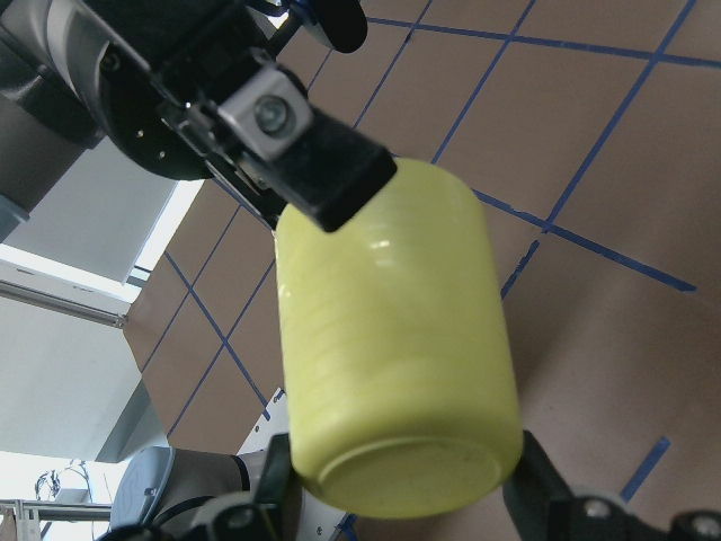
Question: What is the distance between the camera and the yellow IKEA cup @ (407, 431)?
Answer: 12 centimetres

